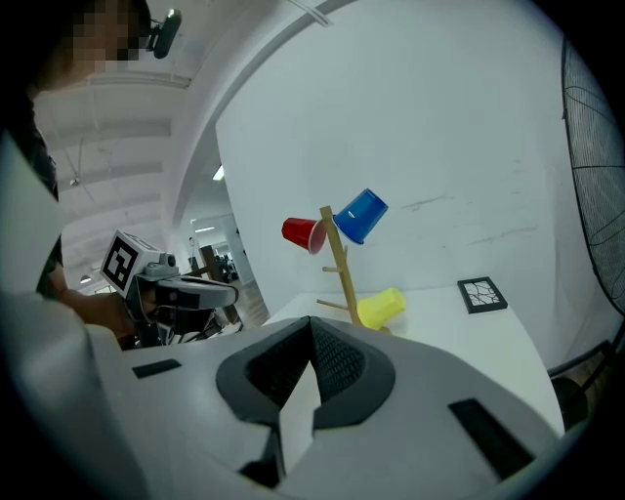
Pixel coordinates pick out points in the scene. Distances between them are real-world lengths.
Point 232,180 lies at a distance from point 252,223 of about 0.34 m.
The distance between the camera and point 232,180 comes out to 0.86 m.
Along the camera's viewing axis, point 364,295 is 0.55 m out.
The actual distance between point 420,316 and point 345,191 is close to 0.47 m.
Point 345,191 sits 0.51 m from the camera.
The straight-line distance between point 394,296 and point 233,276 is 5.89 m.
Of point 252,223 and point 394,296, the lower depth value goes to point 394,296.
